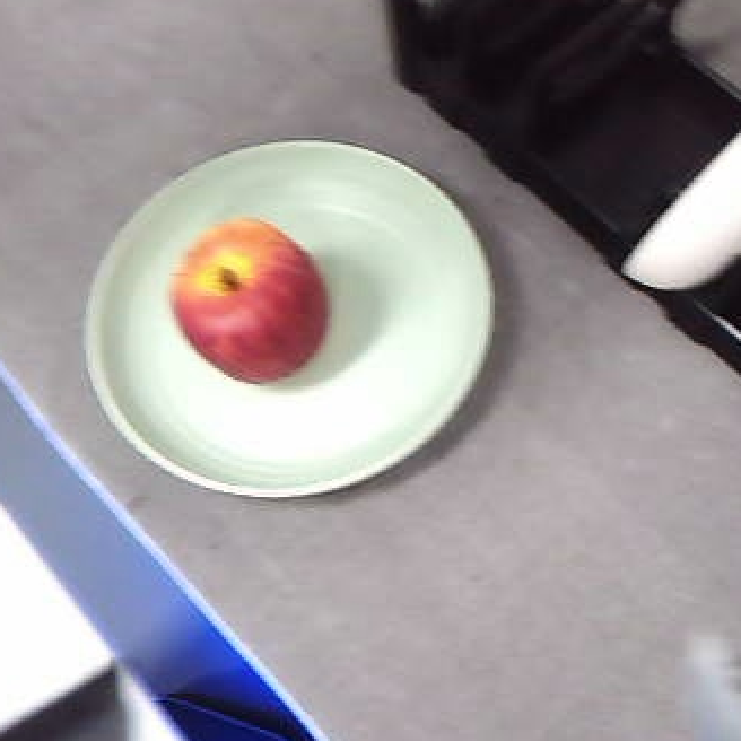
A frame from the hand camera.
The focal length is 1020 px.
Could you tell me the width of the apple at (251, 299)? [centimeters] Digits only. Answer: 7.4
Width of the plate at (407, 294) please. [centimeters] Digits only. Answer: 20.5
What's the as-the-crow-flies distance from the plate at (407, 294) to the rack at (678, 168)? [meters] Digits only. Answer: 0.158
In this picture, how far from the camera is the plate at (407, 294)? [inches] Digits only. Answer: 20.7
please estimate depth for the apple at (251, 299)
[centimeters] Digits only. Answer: 46.0
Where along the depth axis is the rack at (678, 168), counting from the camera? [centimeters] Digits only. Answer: 53.7
